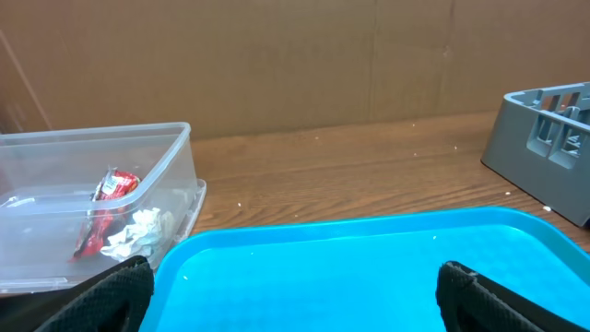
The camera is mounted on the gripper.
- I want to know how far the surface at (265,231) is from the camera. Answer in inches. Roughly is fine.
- Looks like 14 in.
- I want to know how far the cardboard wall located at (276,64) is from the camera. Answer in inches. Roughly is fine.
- Looks like 22 in.
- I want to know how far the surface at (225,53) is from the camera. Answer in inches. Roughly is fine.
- Looks like 21 in.
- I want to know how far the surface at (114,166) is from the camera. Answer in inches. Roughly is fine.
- Looks like 17 in.
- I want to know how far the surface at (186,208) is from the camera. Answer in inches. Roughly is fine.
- Looks like 15 in.
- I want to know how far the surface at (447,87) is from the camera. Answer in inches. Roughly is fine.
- Looks like 24 in.
